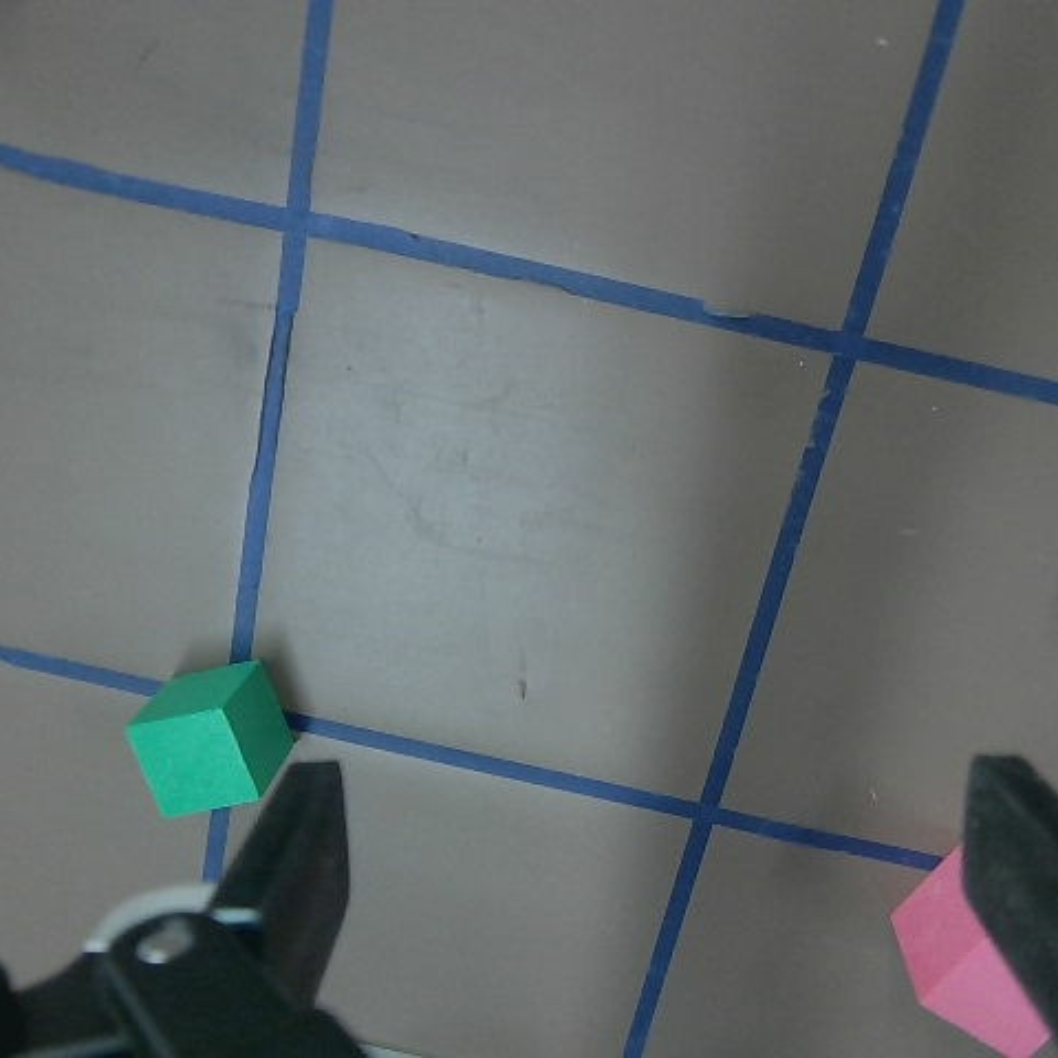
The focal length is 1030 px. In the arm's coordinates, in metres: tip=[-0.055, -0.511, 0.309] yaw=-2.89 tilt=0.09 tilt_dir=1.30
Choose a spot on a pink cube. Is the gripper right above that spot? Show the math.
Pink cube: at (962, 975)
Going straight down, the gripper lands at: (651, 420)
Error right in the picture ≈ 0.136 m
Error up in the picture ≈ -0.237 m
Picture right, in the arm's axes = (cos(yaw), sin(yaw)) = (cos(-2.89), sin(-2.89)) = (-0.969, -0.249)
Picture up, in the arm's axes = (-sin(yaw), cos(yaw)) = (0.249, -0.969)
Move = error right · picture right + error up · picture up = 0.136 · (-0.969, -0.249) + (-0.237) · (0.249, -0.969) = (-0.191, 0.196) m
Target = tip + move = (-0.055, -0.511) + (-0.191, 0.196) = (-0.246, -0.315) m
Distance to move = √((-0.191)² + 0.196²) = 0.274 m
Lined up (within 0.02 m)? 0.274 ≥ 0.02, so no
